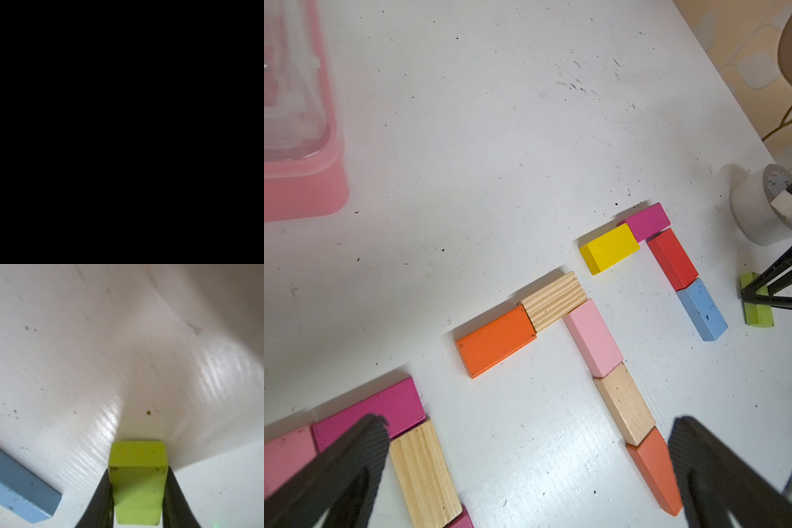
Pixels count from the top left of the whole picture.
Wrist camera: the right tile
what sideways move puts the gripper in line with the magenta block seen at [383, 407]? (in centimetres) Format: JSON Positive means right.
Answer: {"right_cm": -9.7}
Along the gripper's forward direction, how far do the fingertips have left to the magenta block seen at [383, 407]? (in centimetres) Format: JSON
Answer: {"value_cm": 7.0}
